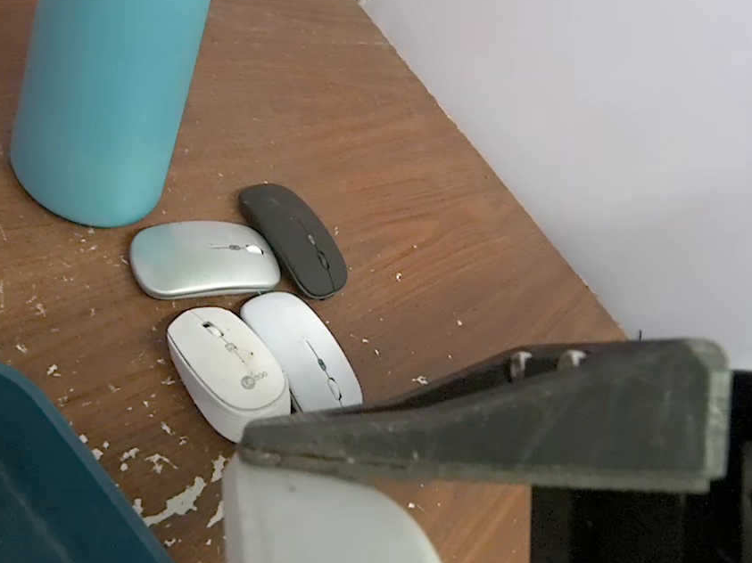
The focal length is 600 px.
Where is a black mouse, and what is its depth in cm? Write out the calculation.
Position in the image: (301, 243)
Edge pixels: (258, 185), (337, 291)
Span in the image = sqrt((337 - 258)^2 + (291 - 185)^2) = 132 px
Actual span ≈ 10.5 cm
Depth = focal length * actual span / span in the image = 600 * 10.5 / 132 = 47.7 cm
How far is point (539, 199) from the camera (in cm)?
76.9
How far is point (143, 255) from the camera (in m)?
0.404
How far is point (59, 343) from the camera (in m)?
0.357
